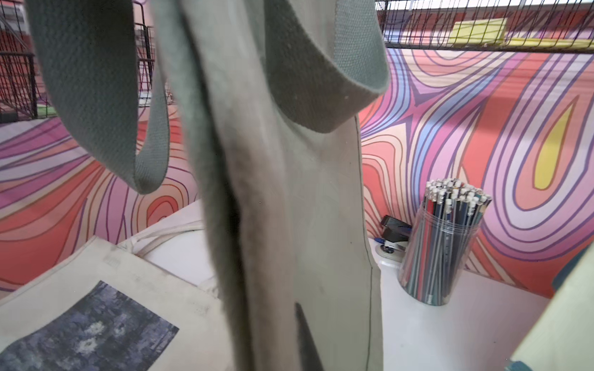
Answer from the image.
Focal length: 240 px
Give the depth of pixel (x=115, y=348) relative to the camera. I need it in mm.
297 mm.
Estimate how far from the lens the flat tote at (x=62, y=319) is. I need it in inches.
That's 12.5 in.
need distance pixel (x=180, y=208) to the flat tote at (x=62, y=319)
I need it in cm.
About 36.3 cm, straight-line.
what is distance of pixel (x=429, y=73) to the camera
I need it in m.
Depth: 0.475 m.
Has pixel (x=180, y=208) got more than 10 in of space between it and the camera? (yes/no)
Yes
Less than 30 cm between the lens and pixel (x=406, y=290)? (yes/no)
No
